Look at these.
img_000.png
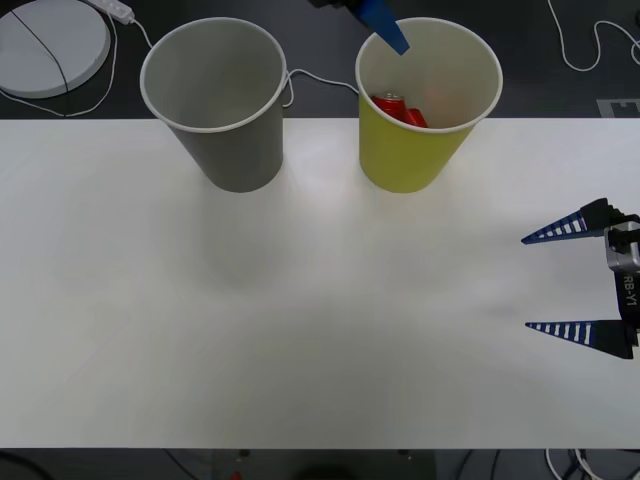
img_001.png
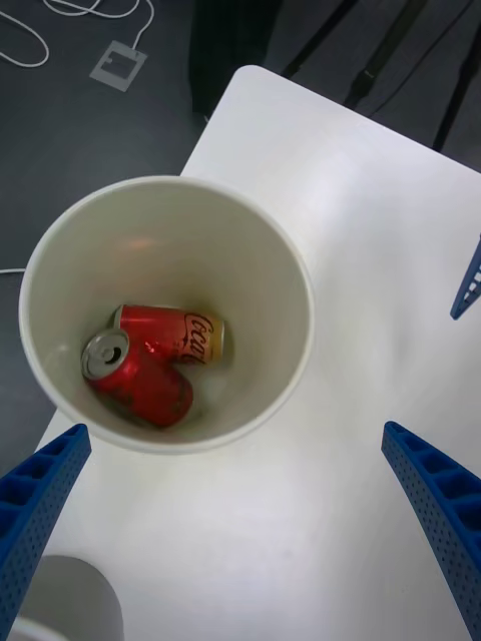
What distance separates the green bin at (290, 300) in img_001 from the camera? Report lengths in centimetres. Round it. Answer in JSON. {"estimate_cm": 34}
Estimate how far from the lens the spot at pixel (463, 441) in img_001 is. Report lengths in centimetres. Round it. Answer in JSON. {"estimate_cm": 56}
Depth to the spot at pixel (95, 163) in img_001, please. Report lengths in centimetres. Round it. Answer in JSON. {"estimate_cm": 144}
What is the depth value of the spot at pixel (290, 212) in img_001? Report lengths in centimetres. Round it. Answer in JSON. {"estimate_cm": 62}
